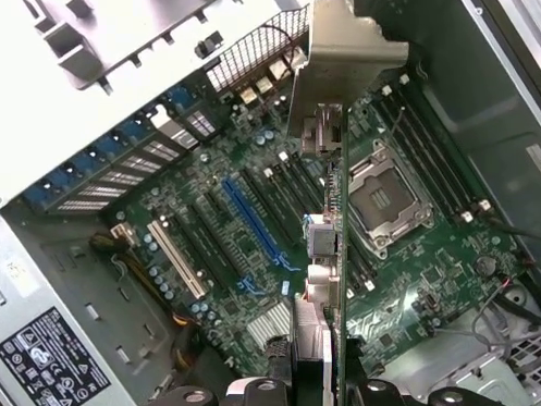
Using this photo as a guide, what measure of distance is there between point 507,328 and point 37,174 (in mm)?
448

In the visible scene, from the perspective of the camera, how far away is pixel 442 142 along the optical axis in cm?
41.8

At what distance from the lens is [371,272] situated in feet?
1.36

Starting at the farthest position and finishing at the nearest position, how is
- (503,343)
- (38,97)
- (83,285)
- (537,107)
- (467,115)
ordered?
(38,97) → (503,343) → (467,115) → (83,285) → (537,107)

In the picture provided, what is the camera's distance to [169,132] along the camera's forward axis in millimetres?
340

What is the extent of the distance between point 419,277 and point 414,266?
12 millimetres

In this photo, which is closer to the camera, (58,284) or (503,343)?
(58,284)

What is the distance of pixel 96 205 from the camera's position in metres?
0.39

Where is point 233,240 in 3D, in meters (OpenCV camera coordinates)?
(-0.036, 0.037, 0.423)

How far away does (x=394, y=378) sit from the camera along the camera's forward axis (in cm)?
42.5

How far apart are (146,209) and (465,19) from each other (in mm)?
314

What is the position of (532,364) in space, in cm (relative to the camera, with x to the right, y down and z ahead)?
(21.9, 13.4, 33.8)

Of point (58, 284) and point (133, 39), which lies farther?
point (133, 39)

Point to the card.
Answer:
(334, 280)

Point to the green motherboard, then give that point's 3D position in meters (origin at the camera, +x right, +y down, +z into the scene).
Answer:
[225, 237], at (-0.044, 0.035, 0.423)

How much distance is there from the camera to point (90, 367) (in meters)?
0.28

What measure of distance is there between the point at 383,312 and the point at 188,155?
248mm

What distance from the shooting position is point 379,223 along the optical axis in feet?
1.36

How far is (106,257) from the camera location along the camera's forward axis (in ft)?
1.26
